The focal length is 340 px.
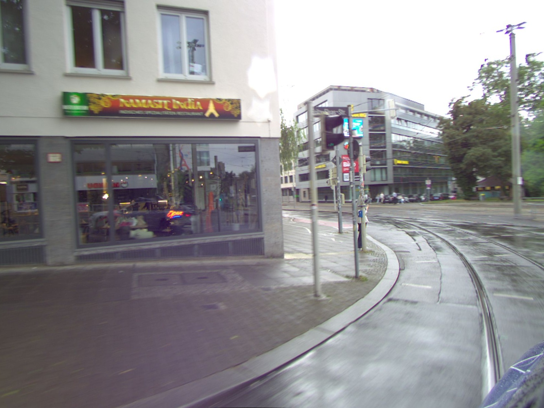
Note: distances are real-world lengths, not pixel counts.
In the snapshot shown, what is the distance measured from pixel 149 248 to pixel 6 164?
7960 mm

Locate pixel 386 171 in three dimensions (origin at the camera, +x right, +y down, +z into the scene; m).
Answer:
(20.93, -5.75, 63.60)

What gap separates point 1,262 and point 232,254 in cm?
501

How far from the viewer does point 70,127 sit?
7.15m

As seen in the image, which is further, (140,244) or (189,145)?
(189,145)

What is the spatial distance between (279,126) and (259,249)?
10.4ft

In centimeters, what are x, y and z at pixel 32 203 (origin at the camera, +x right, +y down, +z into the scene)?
(-536, -1, 721)

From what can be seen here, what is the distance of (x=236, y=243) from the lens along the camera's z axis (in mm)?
8630

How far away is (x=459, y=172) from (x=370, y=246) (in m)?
43.5

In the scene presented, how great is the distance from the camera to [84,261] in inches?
288

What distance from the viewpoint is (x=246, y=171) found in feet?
32.2

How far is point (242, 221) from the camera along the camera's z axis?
9654mm

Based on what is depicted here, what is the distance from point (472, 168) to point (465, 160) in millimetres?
1502

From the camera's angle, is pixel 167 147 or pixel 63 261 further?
pixel 167 147

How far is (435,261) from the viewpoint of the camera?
28.7 feet

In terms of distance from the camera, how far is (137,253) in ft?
25.4

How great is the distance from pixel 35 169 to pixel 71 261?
2048mm

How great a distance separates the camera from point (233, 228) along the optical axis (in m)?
8.94

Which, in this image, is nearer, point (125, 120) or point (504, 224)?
point (125, 120)

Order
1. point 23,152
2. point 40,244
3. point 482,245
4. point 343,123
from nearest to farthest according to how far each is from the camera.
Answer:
point 343,123 → point 40,244 → point 23,152 → point 482,245

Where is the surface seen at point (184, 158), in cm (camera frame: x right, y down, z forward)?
(-299, -149, 1135)

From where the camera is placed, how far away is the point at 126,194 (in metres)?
19.5

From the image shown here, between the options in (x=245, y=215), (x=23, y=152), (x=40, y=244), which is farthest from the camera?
(x=245, y=215)
